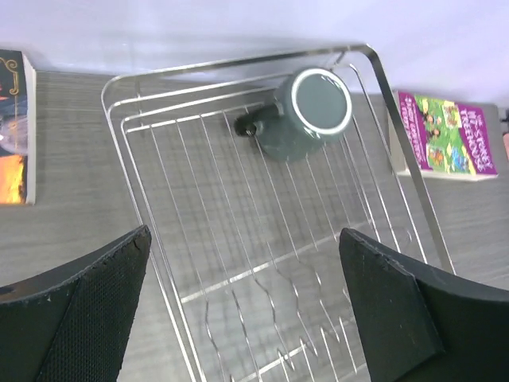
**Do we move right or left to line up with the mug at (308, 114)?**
To bring the tool in line with the mug at (308, 114), nudge it right.

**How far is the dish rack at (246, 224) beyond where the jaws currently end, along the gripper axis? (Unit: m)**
Only counting the approach direction, the dish rack at (246, 224) is forward of the fingertip plane by 0.140 meters.

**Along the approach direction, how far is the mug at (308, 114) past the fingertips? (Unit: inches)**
Along the tool axis, the mug at (308, 114) sits beyond the tool tip by 7.1 inches.

